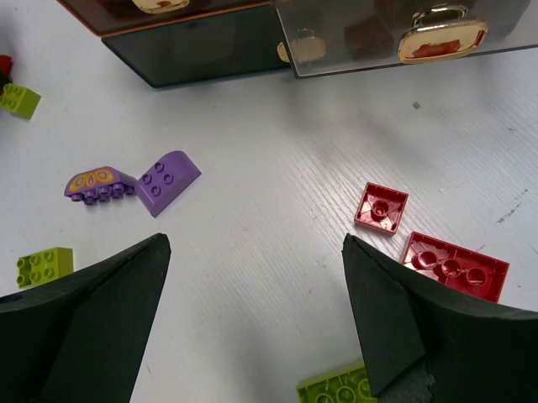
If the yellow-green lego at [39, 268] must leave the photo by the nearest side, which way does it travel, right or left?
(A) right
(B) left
B
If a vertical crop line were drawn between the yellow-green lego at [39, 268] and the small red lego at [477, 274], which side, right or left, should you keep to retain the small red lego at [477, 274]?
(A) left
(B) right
B
